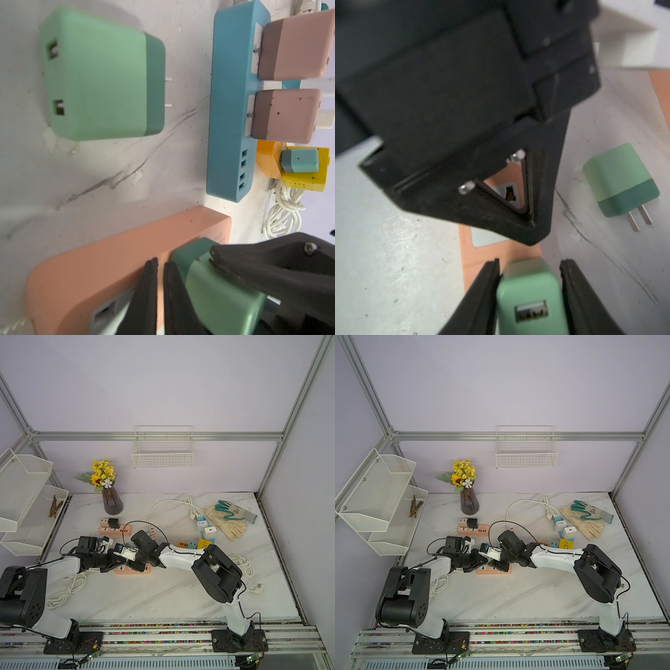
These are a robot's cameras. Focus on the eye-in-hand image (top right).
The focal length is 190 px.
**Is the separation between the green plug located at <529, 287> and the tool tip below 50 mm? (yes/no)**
Yes.

